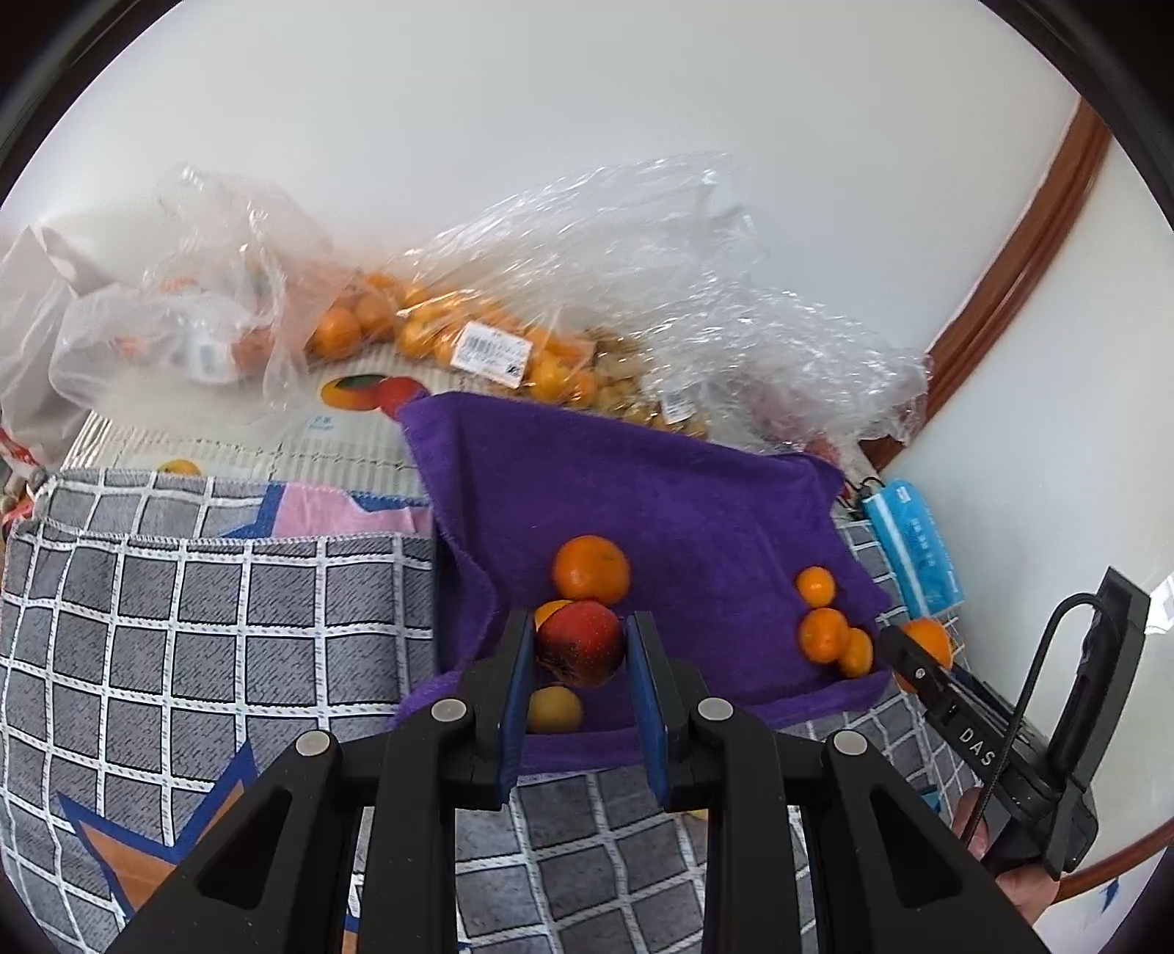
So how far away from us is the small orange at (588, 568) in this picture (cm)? about 23.0 centimetres
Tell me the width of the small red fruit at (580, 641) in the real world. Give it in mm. about 24 millimetres
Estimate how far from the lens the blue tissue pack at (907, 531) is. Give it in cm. about 38.9 centimetres
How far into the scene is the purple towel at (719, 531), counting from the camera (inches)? about 13.0 inches
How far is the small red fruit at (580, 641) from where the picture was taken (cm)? about 11.6 centimetres
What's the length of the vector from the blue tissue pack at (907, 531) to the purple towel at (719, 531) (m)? about 0.253 metres
